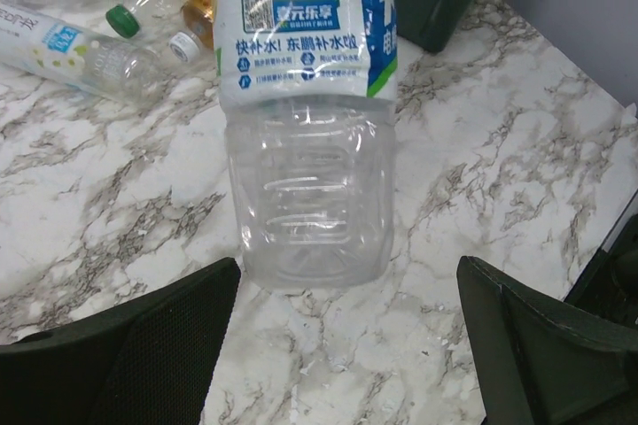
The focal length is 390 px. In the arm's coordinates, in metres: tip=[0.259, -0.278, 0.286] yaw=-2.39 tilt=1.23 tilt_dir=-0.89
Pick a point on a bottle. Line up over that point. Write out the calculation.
Bottle: at (45, 46)
Spot straight below the gripper: (347, 264)
Error right in the picture ≈ -0.274 m
Error up in the picture ≈ 0.262 m
Picture right, in the arm's axes = (cos(yaw), sin(yaw)) = (cos(-2.39), sin(-2.39)) = (-0.731, -0.683)
Picture up, in the arm's axes = (-sin(yaw), cos(yaw)) = (0.683, -0.731)
Move = error right × picture right + error up × picture up = -0.274 × (-0.731, -0.683) + 0.262 × (0.683, -0.731) = (0.379, -0.004) m
Goal = tip + move = (0.259, -0.278) + (0.379, -0.004) = (0.638, -0.282) m
Distance to move = √(0.379² + (-0.004)²) = 0.379 m
Lined up before the move (within 0.02 m)? 0.379 ≥ 0.02, so no
